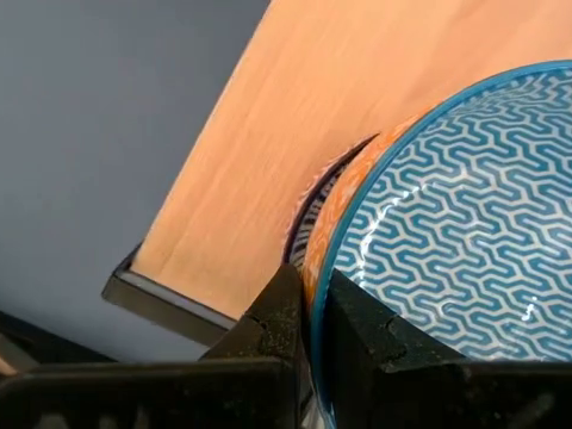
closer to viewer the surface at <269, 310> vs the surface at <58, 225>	The surface at <269, 310>.
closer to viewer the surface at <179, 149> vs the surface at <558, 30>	The surface at <558, 30>.
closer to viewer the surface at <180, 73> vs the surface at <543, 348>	The surface at <543, 348>.
